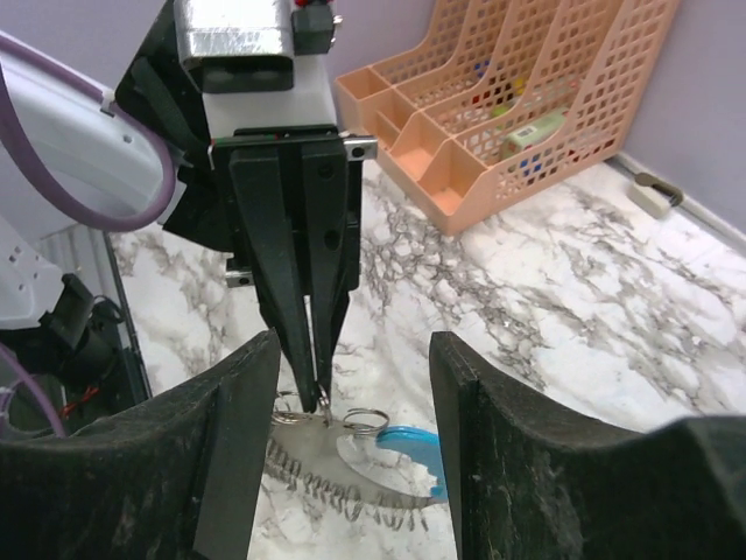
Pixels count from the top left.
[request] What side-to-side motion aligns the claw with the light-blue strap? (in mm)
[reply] right by 25
